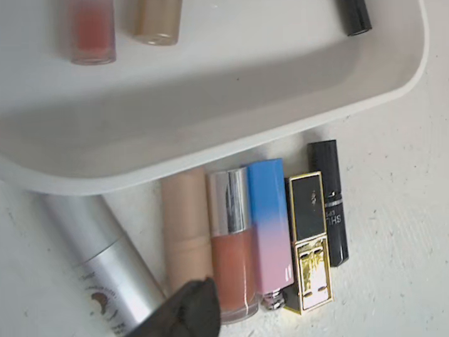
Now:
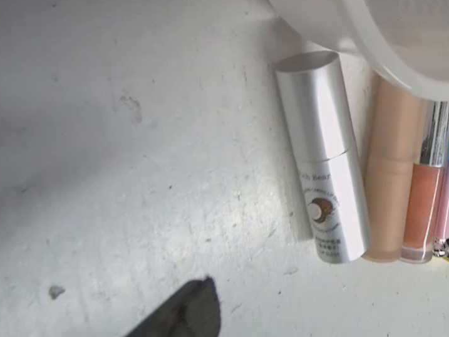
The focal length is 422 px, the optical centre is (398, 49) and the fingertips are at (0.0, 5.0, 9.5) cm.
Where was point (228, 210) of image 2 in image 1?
[17, 327]
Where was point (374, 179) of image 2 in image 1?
[174, 259]
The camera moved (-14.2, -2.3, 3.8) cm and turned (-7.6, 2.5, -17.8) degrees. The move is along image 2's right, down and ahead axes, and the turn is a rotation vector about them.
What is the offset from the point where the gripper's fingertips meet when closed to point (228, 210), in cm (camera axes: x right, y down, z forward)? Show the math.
In image 1: (17, 327)
Lens distortion: small
With the camera's turn undone = (17, 327) rotated by (7.6, -2.5, 17.8) degrees = (-53, 137)
Parallax in x = -53 - 228 = -281 px
Pixels from centre = -53 - 398 = -451 px
Depth = (focal length × move right - pixels from centre × move ahead) / parallax = (422 × (-14.2) - (-451) × 3.8) / (-281) = (-5992.4 - (-1713.8)) / (-281) = -4278.6 / (-281) = 15.2 cm
Right of the camera ≈ -6.2 cm
Down from the camera ≈ 5.5 cm
From the fingertips = (right, down, depth) - fingertips = (-6.2, 5.5, 15.2) - (0.0, 5.0, 9.5) = (-6.2, 0.5, 5.7) cm
Between the fingers? no
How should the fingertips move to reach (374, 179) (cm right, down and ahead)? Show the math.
In image 1: (174, 259)
Lens distortion: small
With the camera's turn undone = (174, 259) rotated by (7.6, -2.5, 17.8) degrees = (116, 120)
Parallax in x = 116 - 374 = -258 px
Pixels from centre = 116 - 398 = -282 px
Depth = (focal length × move right - pixels from centre × move ahead) / parallax = (422 × (-14.2) - (-282) × 3.8) / (-258) = (-5992.4 - (-1071.6)) / (-258) = -4920.8 / (-258) = 19.1 cm
Right of the camera ≈ -1.1 cm
Down from the camera ≈ 5.5 cm
From the fingertips = (right, down, depth) - fingertips = (-1.1, 5.5, 19.1) - (0.0, 5.0, 9.5) = (-1.1, 0.5, 9.6) cm
Between the fingers? no
